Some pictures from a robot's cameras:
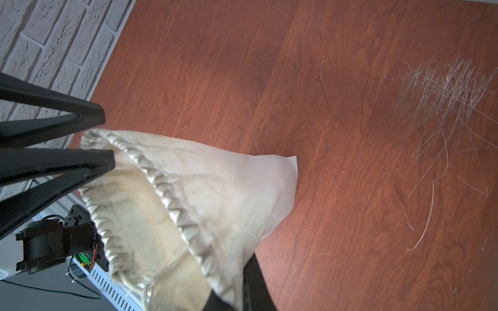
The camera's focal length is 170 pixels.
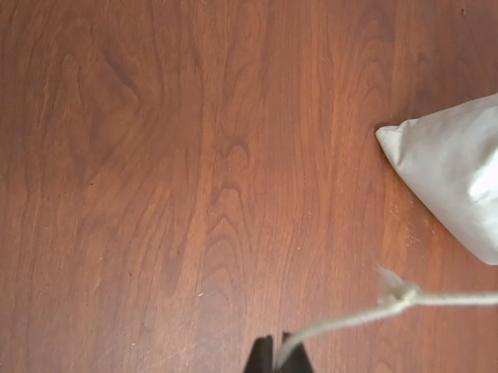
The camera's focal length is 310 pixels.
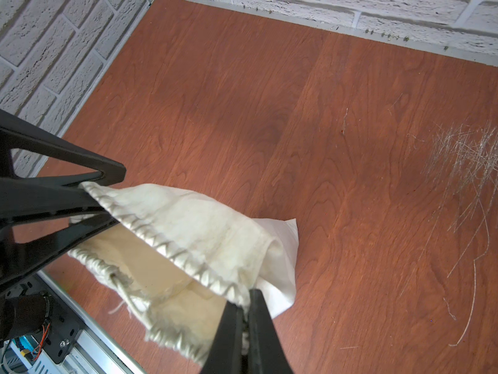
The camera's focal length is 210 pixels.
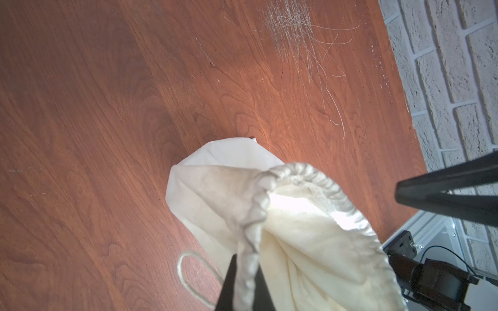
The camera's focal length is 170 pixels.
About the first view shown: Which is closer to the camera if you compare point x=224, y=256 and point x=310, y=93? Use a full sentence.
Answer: Between point x=224, y=256 and point x=310, y=93, the one more in the foreground is point x=224, y=256.
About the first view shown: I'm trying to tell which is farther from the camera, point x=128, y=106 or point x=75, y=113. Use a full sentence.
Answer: Measured from the camera, the farther of point x=128, y=106 and point x=75, y=113 is point x=128, y=106.
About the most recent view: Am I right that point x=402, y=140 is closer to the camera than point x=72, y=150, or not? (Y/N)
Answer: N
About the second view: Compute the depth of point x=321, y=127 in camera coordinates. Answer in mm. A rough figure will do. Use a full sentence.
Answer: The estimated depth of point x=321, y=127 from the camera is 269 mm.
